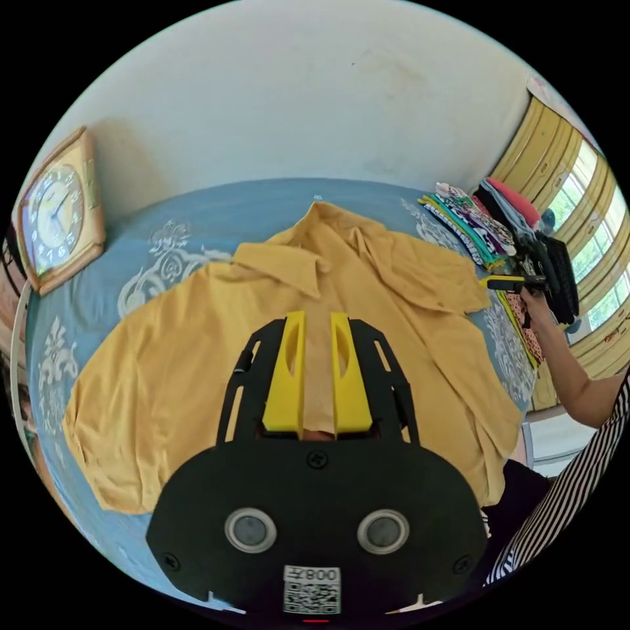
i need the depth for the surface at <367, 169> Roughly 59.7 cm.
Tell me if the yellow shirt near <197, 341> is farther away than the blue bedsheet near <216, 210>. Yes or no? No.
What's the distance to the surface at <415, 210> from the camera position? Roughly 62.0 cm.
